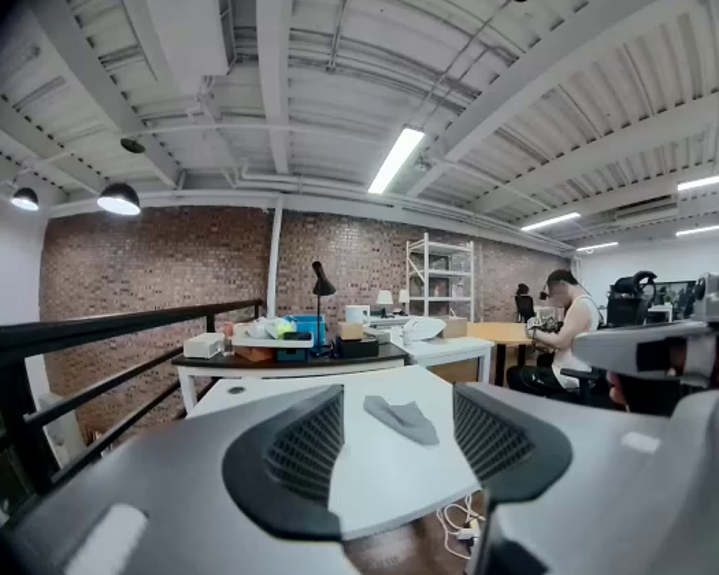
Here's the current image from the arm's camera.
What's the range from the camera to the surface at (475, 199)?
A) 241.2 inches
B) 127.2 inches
B
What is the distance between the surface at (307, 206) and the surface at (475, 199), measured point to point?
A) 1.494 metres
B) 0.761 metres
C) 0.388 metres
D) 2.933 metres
D
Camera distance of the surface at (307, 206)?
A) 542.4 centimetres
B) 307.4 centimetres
B
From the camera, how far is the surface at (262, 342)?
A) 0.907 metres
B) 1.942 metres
A
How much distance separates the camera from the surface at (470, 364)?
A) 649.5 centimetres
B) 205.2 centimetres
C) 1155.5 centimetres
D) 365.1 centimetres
B
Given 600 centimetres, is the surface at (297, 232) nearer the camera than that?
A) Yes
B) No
A
